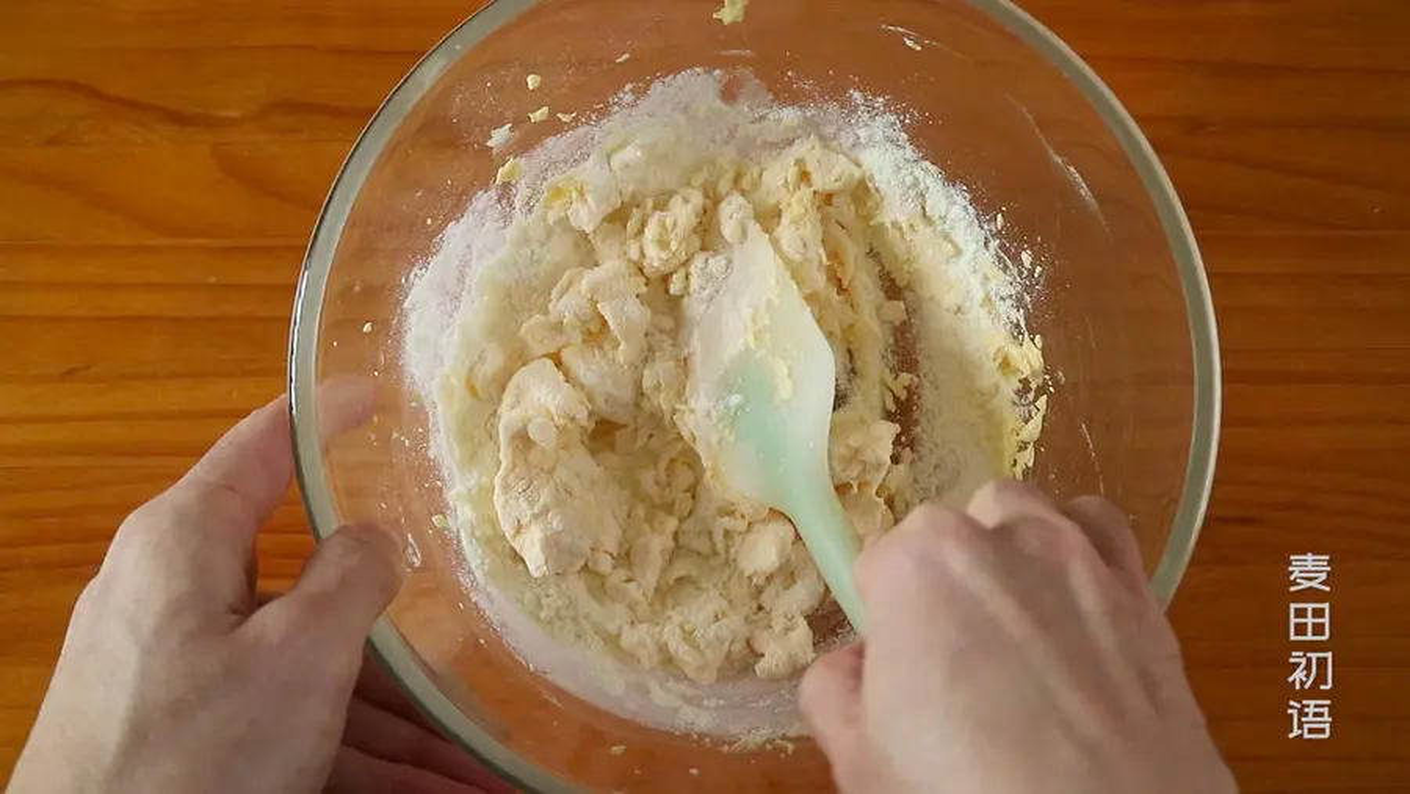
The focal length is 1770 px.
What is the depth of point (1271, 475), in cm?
49.4
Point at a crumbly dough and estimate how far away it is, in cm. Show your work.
Position in the image: (618, 392)
Edge pixels: (552, 631), (824, 138)
Apparent size = sqrt((824 - 552)**2 + (631 - 138)**2) = 563 px
Real size ~ 15.0 cm
Depth = focal length * real size / apparent size = 1770 * 15.0 / 563 = 47.2 cm
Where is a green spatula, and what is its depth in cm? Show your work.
Position in the image: (773, 407)
Edge pixels: (735, 248), (857, 630)
Apparent size = sqrt((857 - 735)**2 + (630 - 248)**2) = 401 px
Real size ~ 10.5 cm
Depth = focal length * real size / apparent size = 1770 * 10.5 / 401 = 46.3 cm
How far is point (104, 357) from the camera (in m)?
0.499
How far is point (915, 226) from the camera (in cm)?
48.4
